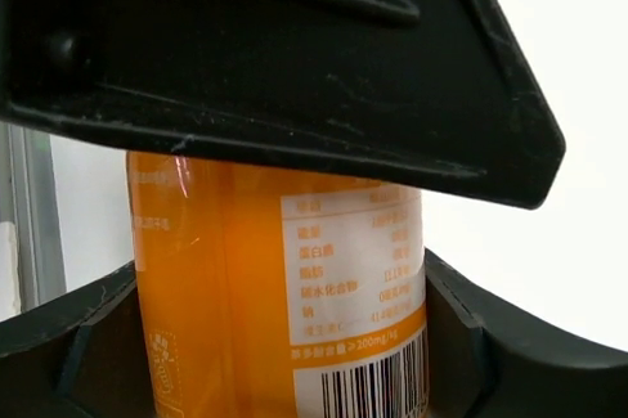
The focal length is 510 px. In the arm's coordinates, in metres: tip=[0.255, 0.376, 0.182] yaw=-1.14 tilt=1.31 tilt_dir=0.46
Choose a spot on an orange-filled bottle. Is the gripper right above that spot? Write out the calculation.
Orange-filled bottle: pixel (282, 275)
Where the gripper would land: (296, 256)
Offset right in the picture ~ 0.007 m (as if seen from straight overhead; perspective puts the point's pixel left of the landing spot)
Offset up in the picture ~ -0.021 m
Picture right, in the arm's axes = (cos(yaw), sin(yaw)) = (cos(-1.14), sin(-1.14)) = (0.418, -0.909)
Picture up, in the arm's axes = (-sin(yaw), cos(yaw)) = (0.909, 0.418)
Move = offset right * picture right + offset up * picture up = 0.007 * (0.418, -0.909) + (-0.021) * (0.909, 0.418) = (-0.016, -0.015) m
Goal = tip + move = (0.255, 0.376) + (-0.016, -0.015) = (0.239, 0.361) m
Length of the move = sqrt((-0.016)**2 + (-0.015)**2) = 0.022 m
Lined up (within 0.02 m)? 0.022 >= 0.02, so no
